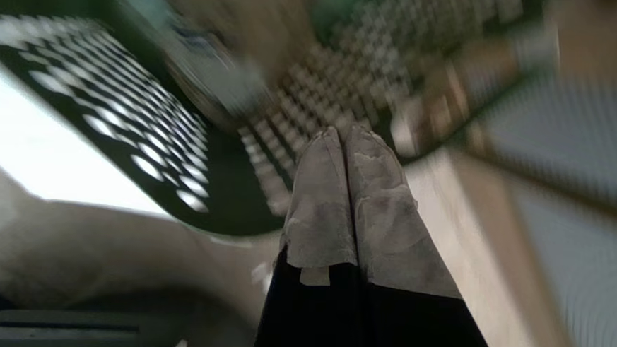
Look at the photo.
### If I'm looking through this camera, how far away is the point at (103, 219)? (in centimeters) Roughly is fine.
about 59 cm

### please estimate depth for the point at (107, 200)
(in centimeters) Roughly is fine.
about 58 cm

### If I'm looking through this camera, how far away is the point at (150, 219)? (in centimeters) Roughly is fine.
about 61 cm

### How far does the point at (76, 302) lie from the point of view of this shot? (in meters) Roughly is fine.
about 0.61 m

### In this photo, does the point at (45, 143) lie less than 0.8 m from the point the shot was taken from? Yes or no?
yes

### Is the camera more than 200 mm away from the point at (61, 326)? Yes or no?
yes

